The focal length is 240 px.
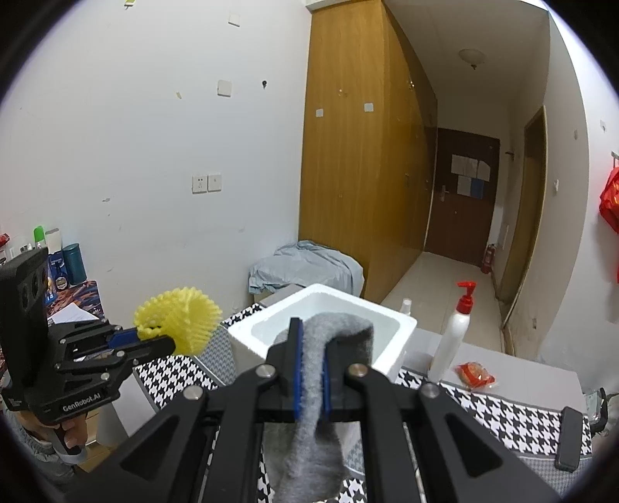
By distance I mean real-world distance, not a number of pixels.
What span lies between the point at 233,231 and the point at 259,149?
0.515 metres

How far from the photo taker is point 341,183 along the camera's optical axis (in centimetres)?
147.1

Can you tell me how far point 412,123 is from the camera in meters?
1.693

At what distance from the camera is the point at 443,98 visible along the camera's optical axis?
2626 mm

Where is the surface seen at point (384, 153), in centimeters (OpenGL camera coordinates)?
(45.5, 67.5, -129.8)

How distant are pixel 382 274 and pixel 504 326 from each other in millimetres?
1326

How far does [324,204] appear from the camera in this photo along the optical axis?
1596mm

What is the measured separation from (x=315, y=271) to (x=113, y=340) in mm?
1270

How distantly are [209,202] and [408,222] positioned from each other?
6.215 feet

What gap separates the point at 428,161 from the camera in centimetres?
261.4

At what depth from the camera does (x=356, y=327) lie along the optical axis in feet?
0.334

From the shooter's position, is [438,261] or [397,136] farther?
[438,261]

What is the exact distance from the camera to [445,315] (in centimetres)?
190.8

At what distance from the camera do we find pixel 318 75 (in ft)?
4.236

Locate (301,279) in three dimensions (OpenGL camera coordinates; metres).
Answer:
(-0.048, -0.087, -1.300)

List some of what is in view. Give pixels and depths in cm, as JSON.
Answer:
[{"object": "white square polystyrene box", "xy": [247, 347], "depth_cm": 23.2}, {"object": "grey fuzzy knitted sock", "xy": [313, 374], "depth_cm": 8.0}, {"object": "red nozzle", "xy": [465, 303], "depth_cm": 32.3}]

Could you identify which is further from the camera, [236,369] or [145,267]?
[145,267]

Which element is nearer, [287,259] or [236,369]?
[236,369]
